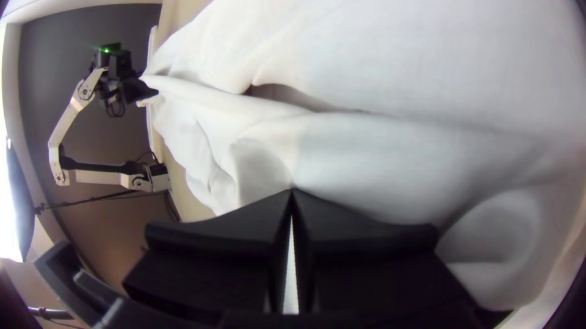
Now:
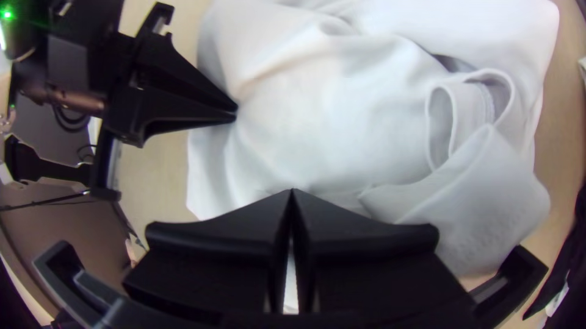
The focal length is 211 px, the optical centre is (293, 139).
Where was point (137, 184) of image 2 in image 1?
[183, 187]
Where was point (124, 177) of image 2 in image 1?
[174, 179]
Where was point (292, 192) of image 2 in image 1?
on the gripper
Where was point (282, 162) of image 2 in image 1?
hidden
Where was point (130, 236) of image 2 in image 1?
hidden
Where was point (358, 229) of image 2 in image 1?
on the gripper
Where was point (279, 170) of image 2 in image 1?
hidden
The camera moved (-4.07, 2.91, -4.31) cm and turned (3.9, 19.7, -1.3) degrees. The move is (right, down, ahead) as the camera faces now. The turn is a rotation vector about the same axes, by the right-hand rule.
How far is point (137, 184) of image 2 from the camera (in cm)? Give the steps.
Same point in image 1: (183, 187)
Lens distortion: too large to triangulate
Estimated depth ≈ 32.1 cm
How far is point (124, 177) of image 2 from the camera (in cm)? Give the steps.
Same point in image 1: (174, 179)
Lens distortion: too large to triangulate
Estimated depth ≈ 36.4 cm
